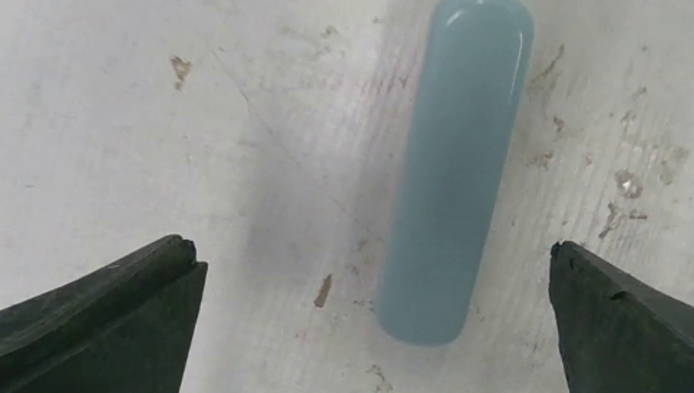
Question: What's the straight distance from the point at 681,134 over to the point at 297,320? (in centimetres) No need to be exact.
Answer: About 15 centimetres

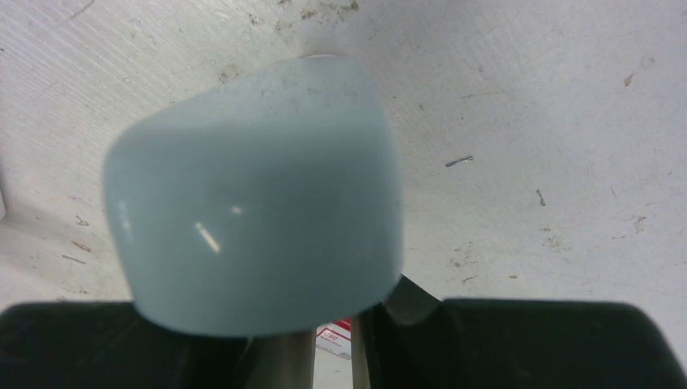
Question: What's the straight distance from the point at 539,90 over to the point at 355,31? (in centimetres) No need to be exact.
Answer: About 8 centimetres

